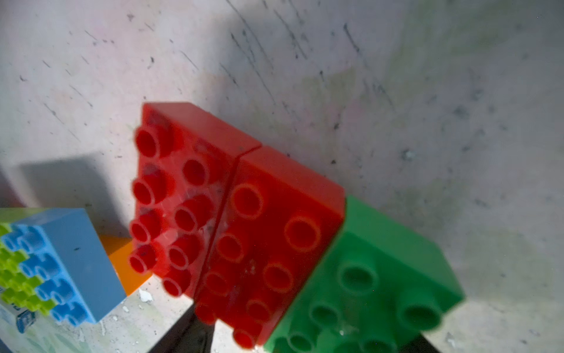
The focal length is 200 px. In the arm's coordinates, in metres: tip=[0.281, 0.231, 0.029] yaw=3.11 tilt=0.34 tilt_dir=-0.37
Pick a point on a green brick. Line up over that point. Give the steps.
Green brick: at (380, 289)
Where the gripper would land: (295, 270)
Error right in the picture ~ 0.034 m
Error up in the picture ~ 0.039 m, after correcting for the viewing angle (in raw pixels, the point is below the landing spot)
Picture right, in the arm's axes = (cos(yaw), sin(yaw)) = (cos(3.11), sin(3.11)) = (-1.000, 0.032)
Picture up, in the arm's axes = (-sin(yaw), cos(yaw)) = (-0.032, -1.000)
Move = error right * picture right + error up * picture up = 0.034 * (-1.000, 0.032) + 0.039 * (-0.032, -1.000) = (-0.035, -0.038) m
Target = tip + move = (0.281, 0.231) + (-0.035, -0.038) = (0.246, 0.193) m
Distance to move = sqrt((-0.035)**2 + (-0.038)**2) = 0.052 m
Lined up already (within 0.02 m)? 0.052 >= 0.02, so no
